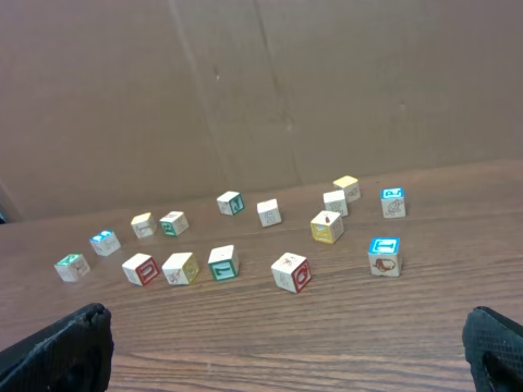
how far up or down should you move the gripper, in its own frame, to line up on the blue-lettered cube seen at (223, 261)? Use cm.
Down 18.5 centimetres
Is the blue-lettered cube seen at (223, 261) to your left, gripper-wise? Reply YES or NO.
YES
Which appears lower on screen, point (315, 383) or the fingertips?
Point (315, 383)
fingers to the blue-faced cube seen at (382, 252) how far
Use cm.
Around 29.3 centimetres
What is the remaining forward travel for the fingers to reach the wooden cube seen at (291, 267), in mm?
Around 249 millimetres
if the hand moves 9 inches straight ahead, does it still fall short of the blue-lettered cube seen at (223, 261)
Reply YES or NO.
YES
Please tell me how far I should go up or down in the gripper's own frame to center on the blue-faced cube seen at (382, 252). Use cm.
Down 13.9 centimetres
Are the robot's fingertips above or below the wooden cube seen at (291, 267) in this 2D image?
Below
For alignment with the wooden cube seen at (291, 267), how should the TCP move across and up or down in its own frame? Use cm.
Left 0.7 centimetres / down 16.3 centimetres
